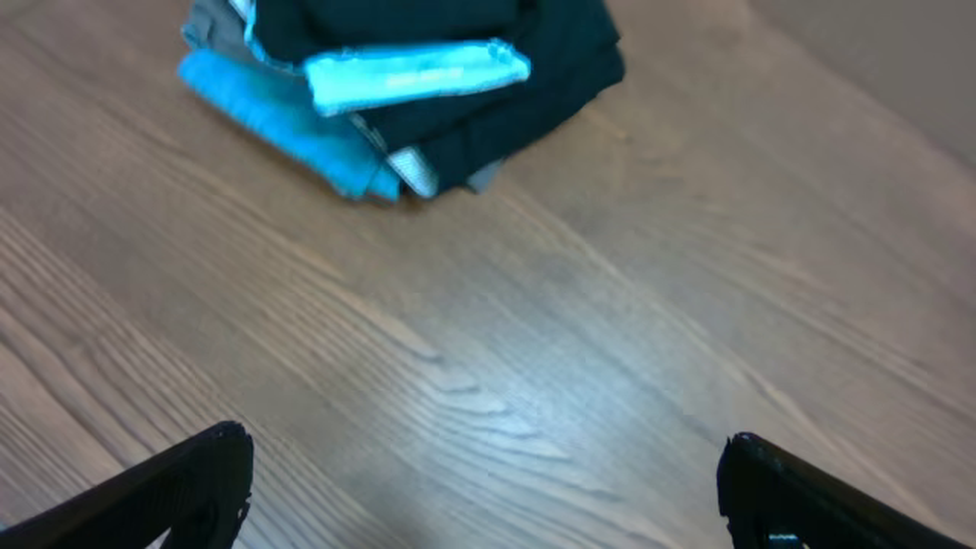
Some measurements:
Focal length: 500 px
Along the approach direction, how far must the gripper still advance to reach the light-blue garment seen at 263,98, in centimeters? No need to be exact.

33 centimeters forward.

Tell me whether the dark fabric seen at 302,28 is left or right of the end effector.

left

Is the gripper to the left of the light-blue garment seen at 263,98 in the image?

no

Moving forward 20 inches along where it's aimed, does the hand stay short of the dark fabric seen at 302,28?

no

